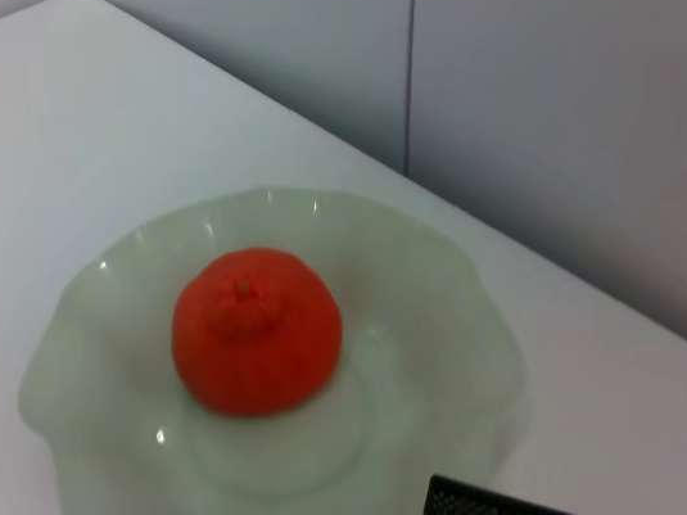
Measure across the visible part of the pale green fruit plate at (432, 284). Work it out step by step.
Real size ≈ 23.3 cm
Edge pixels: (36, 351), (518, 351)
Apparent size = 518 - 36 = 482 px
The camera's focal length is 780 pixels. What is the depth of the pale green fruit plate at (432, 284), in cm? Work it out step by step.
Distance from the camera = focal length × real size / apparent size = 780 × 23.3 / 482 = 37.7 cm
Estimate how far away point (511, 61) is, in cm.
41.1
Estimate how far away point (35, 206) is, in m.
0.507
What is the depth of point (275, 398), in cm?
35.5
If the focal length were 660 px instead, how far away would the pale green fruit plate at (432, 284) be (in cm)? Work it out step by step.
Distance from the camera = focal length × real size / apparent size = 660 × 23.3 / 482 = 31.9 cm
